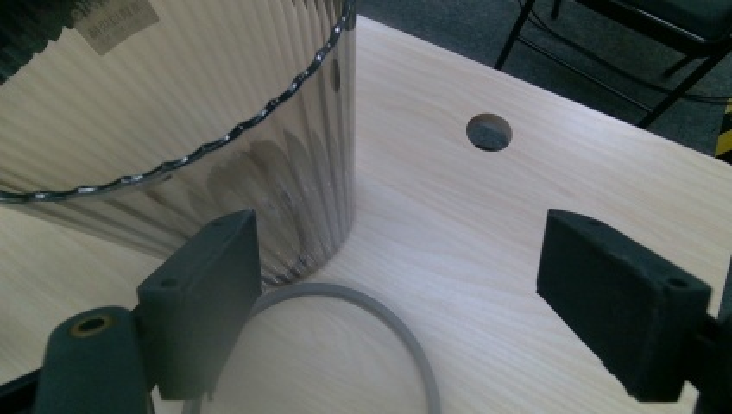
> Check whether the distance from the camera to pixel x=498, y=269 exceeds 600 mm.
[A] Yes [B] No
[B] No
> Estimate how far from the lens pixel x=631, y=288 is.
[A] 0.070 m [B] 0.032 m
[A] 0.070 m
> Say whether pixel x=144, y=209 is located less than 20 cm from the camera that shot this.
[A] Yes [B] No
[A] Yes
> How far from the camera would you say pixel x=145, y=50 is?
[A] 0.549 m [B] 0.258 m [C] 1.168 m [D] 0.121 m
[B] 0.258 m
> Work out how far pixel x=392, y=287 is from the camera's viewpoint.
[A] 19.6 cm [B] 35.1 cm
[B] 35.1 cm
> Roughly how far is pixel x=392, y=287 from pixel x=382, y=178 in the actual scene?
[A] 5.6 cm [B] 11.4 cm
[B] 11.4 cm
